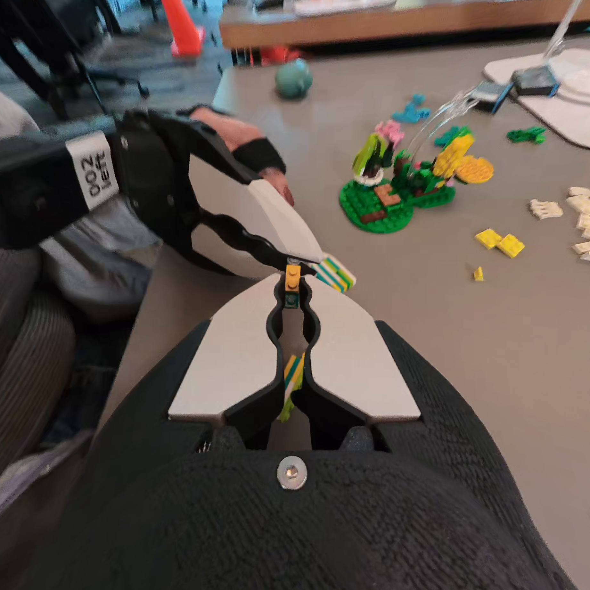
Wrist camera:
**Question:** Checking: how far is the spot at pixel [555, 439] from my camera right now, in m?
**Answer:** Around 0.151 m.

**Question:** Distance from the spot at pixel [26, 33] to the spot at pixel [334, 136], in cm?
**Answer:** Around 255.6 cm.

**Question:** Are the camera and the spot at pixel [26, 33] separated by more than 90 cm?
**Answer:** Yes.

